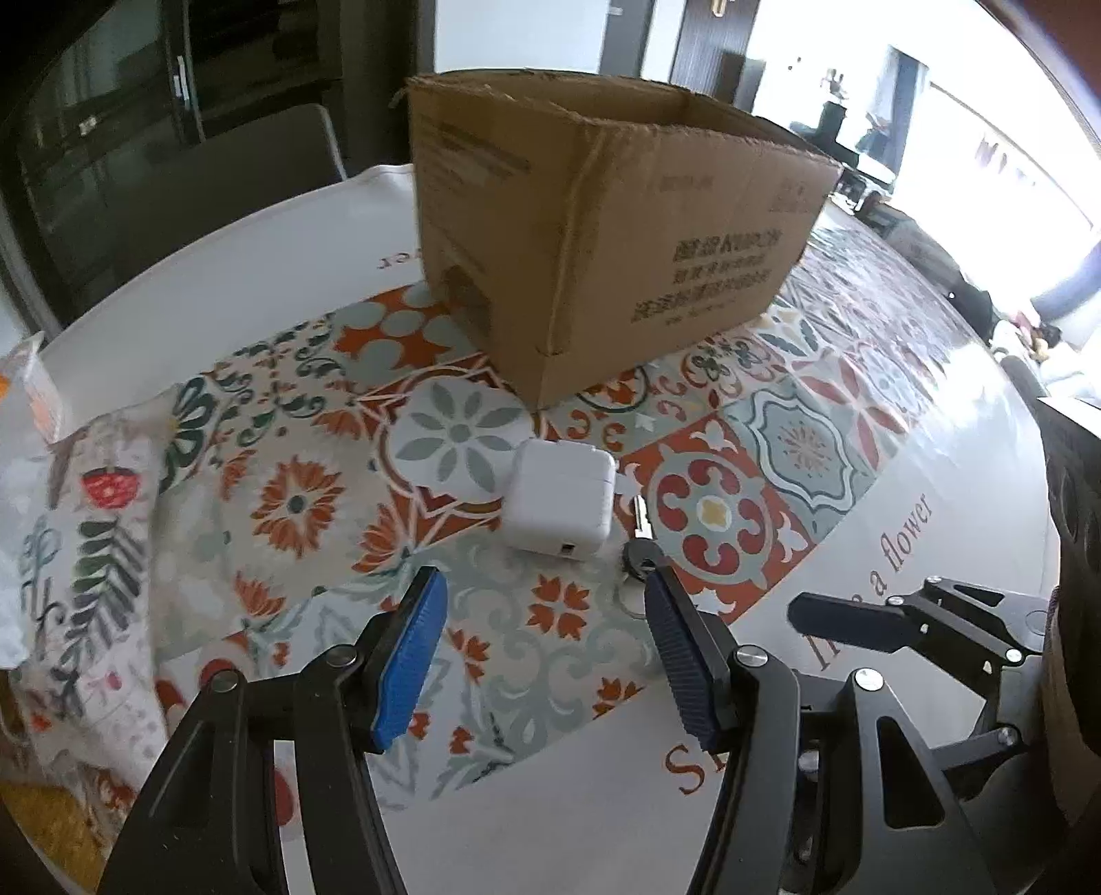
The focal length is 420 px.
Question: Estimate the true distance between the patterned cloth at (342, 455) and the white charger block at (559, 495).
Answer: 117 millimeters.

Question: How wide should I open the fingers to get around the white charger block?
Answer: 44 millimeters.

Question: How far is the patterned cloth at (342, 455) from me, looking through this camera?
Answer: 202 millimeters.

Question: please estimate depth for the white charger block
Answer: 171 millimeters.

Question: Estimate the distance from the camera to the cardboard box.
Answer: 134 millimeters.

